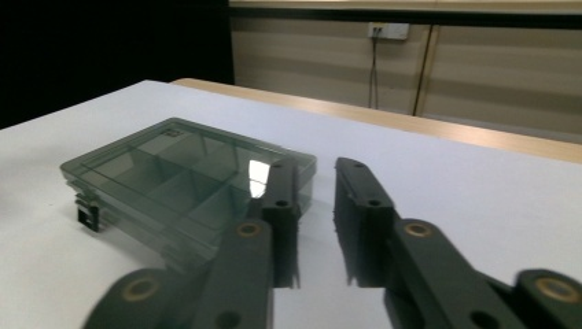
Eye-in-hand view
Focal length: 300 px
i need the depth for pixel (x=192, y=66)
About 120.8 centimetres from the camera.
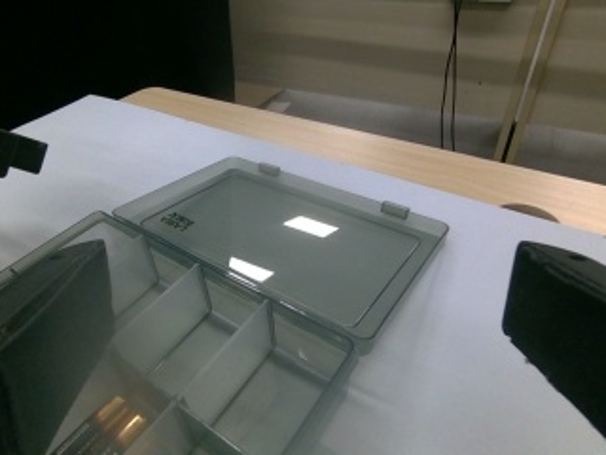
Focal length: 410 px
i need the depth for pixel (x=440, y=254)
About 28.4 centimetres from the camera.
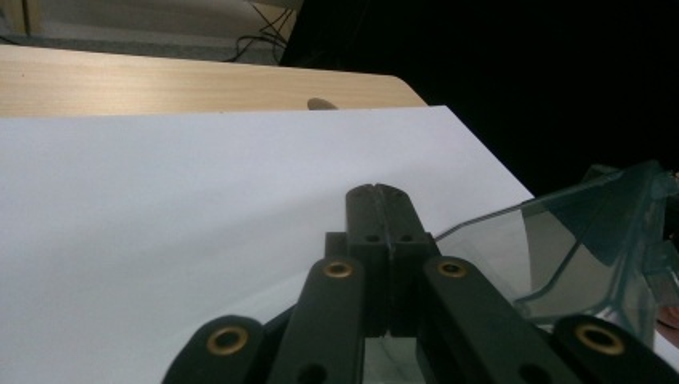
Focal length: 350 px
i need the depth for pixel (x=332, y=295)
About 6.3 centimetres from the camera.
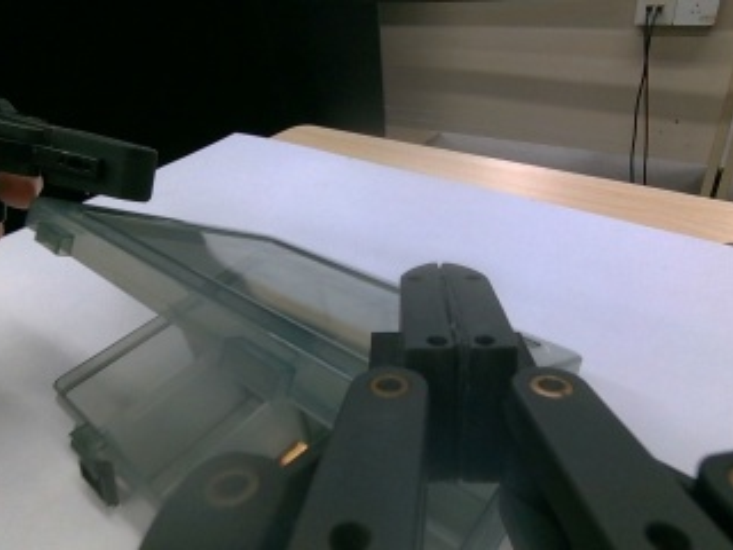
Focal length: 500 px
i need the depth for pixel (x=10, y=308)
About 37.7 centimetres from the camera.
